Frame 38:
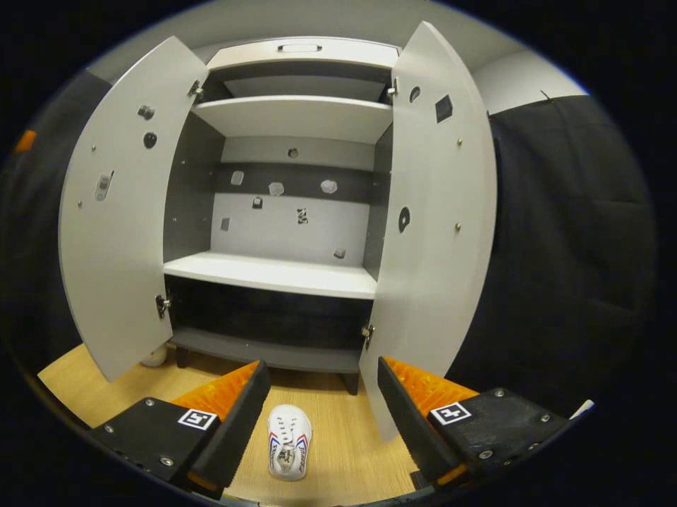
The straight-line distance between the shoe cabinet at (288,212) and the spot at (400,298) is 43.9cm.
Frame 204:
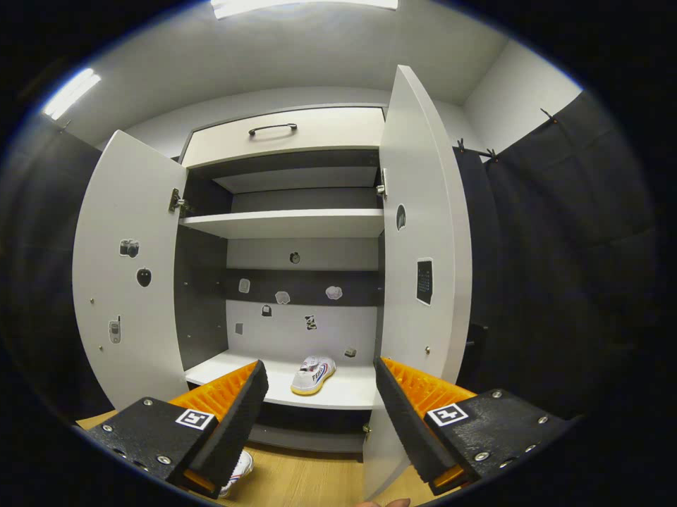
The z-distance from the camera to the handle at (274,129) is 43.1cm.
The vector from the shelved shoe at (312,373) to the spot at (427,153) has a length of 53.3cm.
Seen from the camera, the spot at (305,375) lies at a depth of 44.4cm.
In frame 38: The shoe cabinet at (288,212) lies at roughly 61.6cm from the camera.
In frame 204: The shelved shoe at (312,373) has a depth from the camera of 46.0cm.
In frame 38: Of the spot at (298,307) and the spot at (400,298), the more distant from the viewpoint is the spot at (298,307).
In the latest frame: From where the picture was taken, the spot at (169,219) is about 38.5cm away.
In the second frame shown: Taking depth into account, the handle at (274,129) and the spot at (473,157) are 85.3cm apart.
